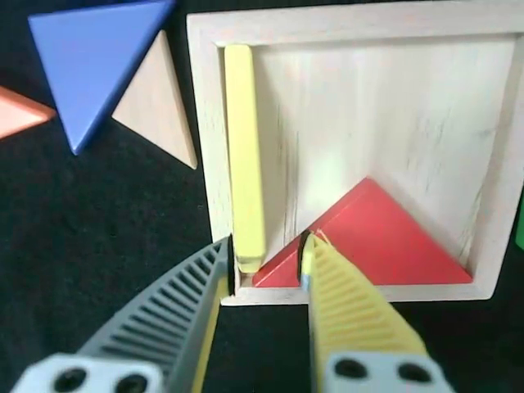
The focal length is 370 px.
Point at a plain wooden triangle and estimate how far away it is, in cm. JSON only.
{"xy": [160, 106], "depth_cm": 12.9}
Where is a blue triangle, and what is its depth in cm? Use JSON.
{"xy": [98, 58], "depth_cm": 12.1}
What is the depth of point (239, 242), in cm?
12.7
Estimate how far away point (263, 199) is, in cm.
14.7
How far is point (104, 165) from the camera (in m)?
0.14
